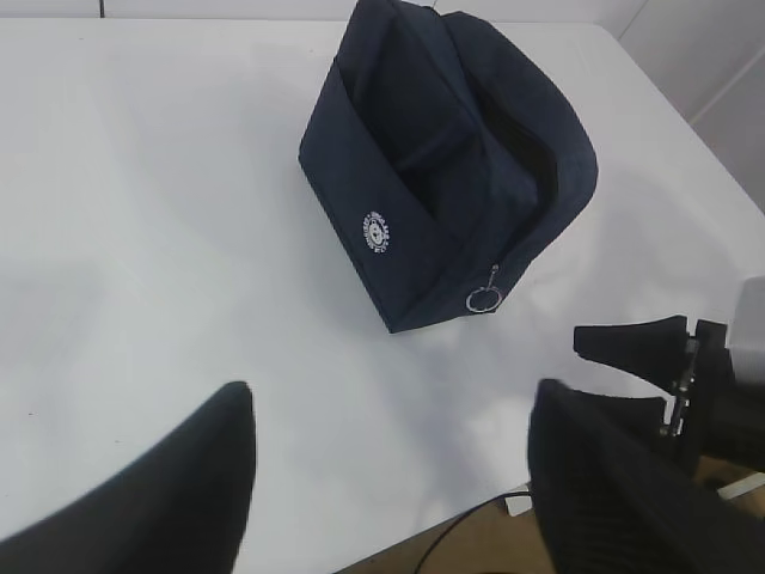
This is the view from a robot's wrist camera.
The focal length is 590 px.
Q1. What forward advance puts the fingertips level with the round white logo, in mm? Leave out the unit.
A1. 358

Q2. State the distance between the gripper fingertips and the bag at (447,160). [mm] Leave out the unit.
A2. 305

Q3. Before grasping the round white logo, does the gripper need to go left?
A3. yes

